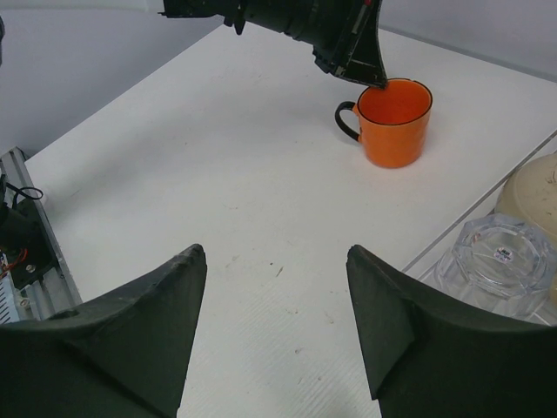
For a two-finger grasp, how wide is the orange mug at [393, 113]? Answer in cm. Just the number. 10.1
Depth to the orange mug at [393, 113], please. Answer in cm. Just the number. 46.4
